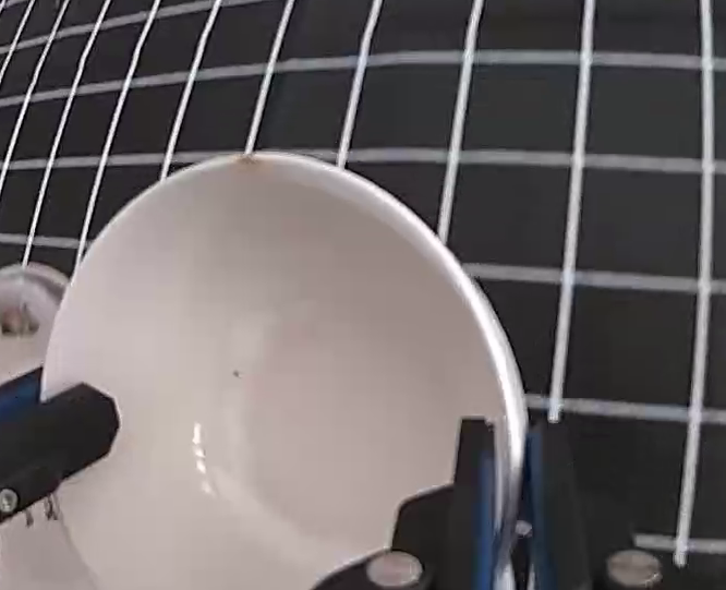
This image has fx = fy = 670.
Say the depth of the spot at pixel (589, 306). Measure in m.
Looks like 0.236 metres.
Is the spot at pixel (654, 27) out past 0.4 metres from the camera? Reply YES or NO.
NO
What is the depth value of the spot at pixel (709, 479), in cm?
I'd say 20.6 centimetres.
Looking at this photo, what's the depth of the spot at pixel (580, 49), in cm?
25.9 centimetres or so.
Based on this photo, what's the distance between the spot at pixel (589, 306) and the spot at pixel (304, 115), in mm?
It comes to 159 millimetres.
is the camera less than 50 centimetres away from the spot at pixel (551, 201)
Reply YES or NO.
YES
